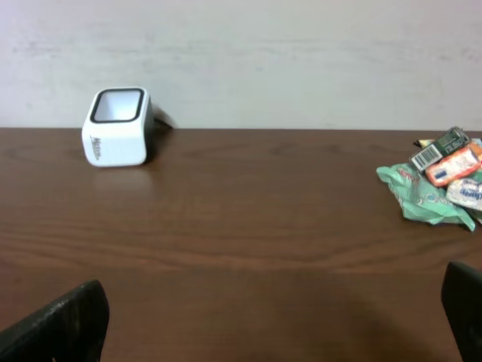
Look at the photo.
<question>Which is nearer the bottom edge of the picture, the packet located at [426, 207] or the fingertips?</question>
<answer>the fingertips</answer>
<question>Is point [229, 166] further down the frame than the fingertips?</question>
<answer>no</answer>
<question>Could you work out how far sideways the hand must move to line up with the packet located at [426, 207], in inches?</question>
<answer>right by 7.0 inches</answer>
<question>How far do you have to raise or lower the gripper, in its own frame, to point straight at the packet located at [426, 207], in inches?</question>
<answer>down by 4.2 inches</answer>
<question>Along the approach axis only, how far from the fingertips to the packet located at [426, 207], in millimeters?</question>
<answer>250 millimeters</answer>
